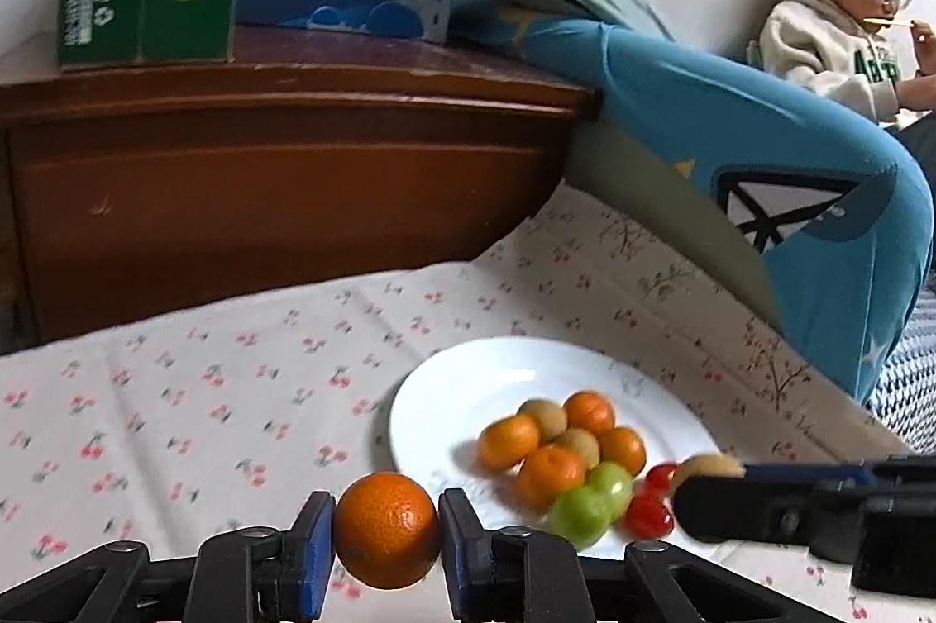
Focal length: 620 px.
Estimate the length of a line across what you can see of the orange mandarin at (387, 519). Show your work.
Physical size ≈ 2.8 cm
Opposite edges: (387, 473), (387, 589)
Size in the image = 589 − 473 = 116 px
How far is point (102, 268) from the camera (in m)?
0.412
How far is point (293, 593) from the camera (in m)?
0.103
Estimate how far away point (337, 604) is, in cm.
25.3
